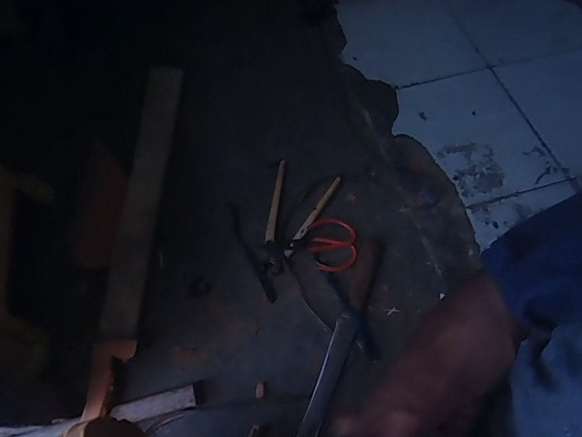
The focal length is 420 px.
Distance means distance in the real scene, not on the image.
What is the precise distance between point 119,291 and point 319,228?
342mm

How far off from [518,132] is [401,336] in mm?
442

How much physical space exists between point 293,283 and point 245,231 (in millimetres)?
123

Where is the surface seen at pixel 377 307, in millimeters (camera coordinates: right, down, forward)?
(136, 141, 656)

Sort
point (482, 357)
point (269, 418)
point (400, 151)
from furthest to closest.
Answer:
1. point (400, 151)
2. point (269, 418)
3. point (482, 357)

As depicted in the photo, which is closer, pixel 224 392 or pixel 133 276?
pixel 224 392

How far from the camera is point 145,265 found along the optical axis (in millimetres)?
701

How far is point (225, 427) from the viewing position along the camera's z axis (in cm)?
59.2

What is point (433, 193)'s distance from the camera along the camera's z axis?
0.731m

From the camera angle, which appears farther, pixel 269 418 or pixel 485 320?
pixel 269 418

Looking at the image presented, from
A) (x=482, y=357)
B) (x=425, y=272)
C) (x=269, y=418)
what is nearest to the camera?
(x=482, y=357)

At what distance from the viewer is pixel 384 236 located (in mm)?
713

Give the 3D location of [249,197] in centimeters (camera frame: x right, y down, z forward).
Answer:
(-7.4, -3.7, 73.8)

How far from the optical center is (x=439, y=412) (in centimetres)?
30.3

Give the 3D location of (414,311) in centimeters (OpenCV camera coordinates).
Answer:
(19.4, 14.6, 65.3)

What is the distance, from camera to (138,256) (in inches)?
27.78

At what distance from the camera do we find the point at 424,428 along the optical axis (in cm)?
29.7

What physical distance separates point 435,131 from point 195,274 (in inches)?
19.91

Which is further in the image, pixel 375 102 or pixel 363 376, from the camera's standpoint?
pixel 375 102

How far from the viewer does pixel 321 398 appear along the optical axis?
1.952 ft

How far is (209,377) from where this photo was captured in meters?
0.619

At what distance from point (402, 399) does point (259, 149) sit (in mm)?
583

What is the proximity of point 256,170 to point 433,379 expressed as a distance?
1.717 ft
